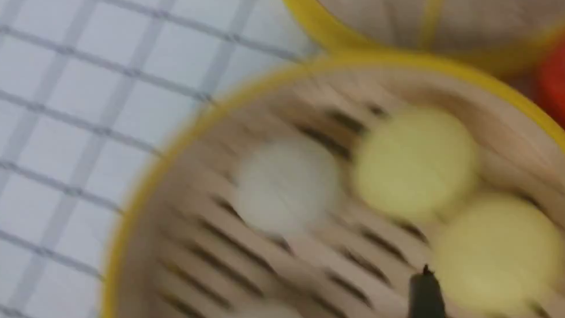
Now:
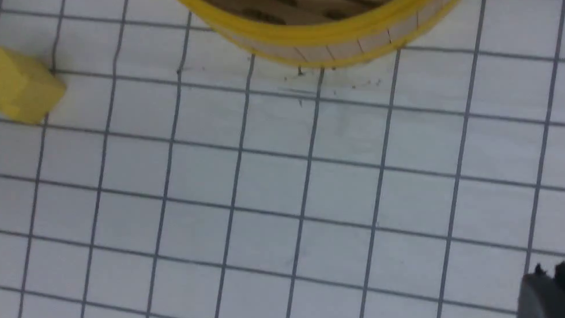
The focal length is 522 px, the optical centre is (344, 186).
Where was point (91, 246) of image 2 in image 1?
out of view
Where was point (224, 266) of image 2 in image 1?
out of view
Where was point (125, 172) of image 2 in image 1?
out of view
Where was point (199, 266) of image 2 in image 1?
out of view
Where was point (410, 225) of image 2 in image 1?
out of view
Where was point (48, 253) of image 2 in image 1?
out of view
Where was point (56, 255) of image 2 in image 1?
out of view
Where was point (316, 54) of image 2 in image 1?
out of view
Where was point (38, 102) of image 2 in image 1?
out of view
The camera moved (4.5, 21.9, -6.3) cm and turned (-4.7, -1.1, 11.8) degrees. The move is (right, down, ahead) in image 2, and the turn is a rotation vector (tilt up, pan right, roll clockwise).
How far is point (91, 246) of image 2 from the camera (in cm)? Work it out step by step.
In image 1: out of view, so can't triangulate
Depth by eye ≈ 39.2 cm
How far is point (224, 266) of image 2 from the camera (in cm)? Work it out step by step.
In image 1: out of view, so can't triangulate
Depth by eye ≈ 36.7 cm
